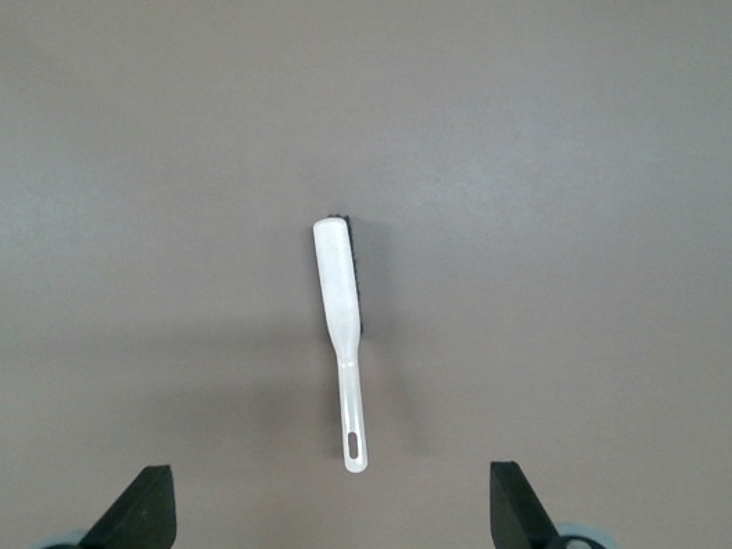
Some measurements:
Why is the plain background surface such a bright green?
It's greyish-beige, not green.

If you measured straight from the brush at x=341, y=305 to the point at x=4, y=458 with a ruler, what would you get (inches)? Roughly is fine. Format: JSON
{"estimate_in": 19}

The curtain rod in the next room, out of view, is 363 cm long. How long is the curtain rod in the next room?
The curtain rod in the next room is 363 cm long.

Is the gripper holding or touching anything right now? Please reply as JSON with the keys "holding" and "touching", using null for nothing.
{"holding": null, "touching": null}

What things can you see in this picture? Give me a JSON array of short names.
["white brush with dark bristles", "left black gripper finger", "right black gripper finger"]

